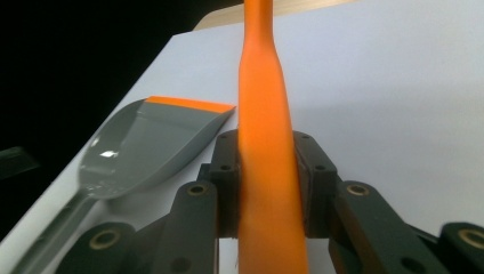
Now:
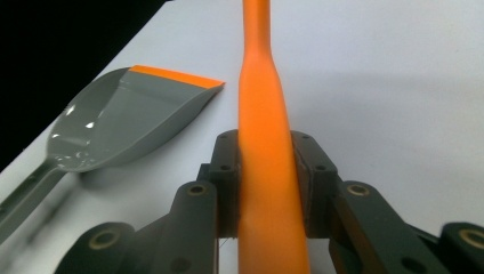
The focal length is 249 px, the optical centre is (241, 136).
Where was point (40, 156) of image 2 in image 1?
[71, 188]
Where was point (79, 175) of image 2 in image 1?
[108, 202]
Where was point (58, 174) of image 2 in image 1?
[90, 202]
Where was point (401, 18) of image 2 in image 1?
[391, 36]
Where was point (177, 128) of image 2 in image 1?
[195, 152]
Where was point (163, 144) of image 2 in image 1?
[183, 168]
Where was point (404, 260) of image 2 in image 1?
on the gripper
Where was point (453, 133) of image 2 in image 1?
[448, 138]
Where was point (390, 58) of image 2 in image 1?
[385, 74]
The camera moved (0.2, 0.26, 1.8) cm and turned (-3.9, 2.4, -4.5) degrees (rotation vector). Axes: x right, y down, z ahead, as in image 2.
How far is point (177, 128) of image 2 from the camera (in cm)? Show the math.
In image 1: (195, 152)
Lens distortion: small
Without the rotation = (195, 152) rotated by (3.9, -2.4, 4.5) degrees = (184, 131)
Shift in x = 184 - 177 = 7 px, too small to triangulate
Depth: about 22.4 cm
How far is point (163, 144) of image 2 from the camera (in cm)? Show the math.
In image 1: (183, 168)
Lens distortion: small
Without the rotation = (183, 168) rotated by (3.9, -2.4, 4.5) degrees = (171, 146)
Shift in x = 171 - 163 = 8 px, too small to triangulate
Depth: about 23.0 cm
